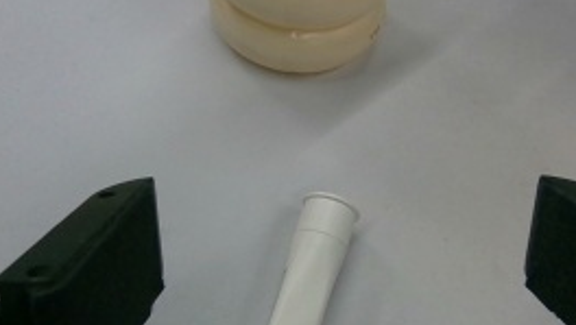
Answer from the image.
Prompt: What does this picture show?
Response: A white tube-like object and part of a rounded cream object sit on a pale surface, with dark gripper fingers at the left and right edges.

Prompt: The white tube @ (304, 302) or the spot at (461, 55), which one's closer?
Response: The white tube @ (304, 302)

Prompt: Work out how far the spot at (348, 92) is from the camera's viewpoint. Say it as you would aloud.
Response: Twenty-seven centimetres

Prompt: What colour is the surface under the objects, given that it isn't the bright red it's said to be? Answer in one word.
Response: White

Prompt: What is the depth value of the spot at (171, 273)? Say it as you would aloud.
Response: Twenty-one centimetres

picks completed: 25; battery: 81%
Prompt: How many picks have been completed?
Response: 25 picks have been completed.

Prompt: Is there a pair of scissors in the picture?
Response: No, there are no scissors.

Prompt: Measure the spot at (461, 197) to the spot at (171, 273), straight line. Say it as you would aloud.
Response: Fifteen centimetres

